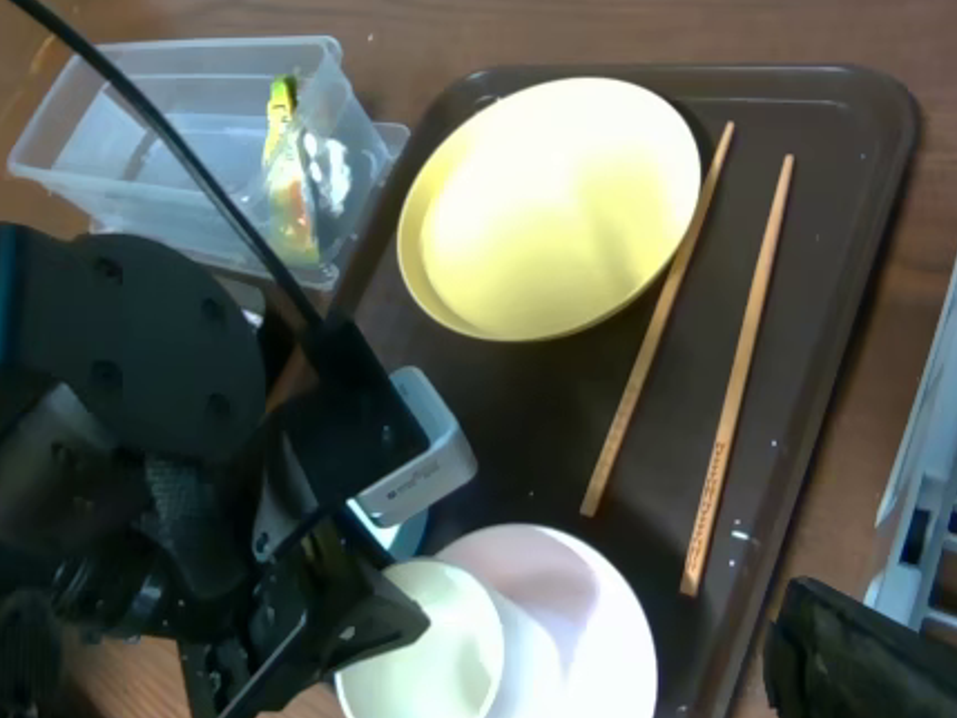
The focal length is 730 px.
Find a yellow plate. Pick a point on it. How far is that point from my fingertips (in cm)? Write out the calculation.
Where the fingertips would meet: pixel (400, 649), depth ≈ 9.5 cm
Yellow plate: pixel (549, 204), depth ≈ 44.2 cm
Forward = object depth − fingertip depth = 44.2 − 9.5 = 34.7 cm
Right of the fingertips ≈ 9.1 cm
Down from the fingertips ≈ -14.4 cm
Distance = √(forward² + right² + down²) = √(34.7² + 9.1² + (-14.4)²) = 38.7 cm
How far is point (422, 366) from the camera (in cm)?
44.1
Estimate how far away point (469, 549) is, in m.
0.33
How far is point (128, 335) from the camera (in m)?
0.15
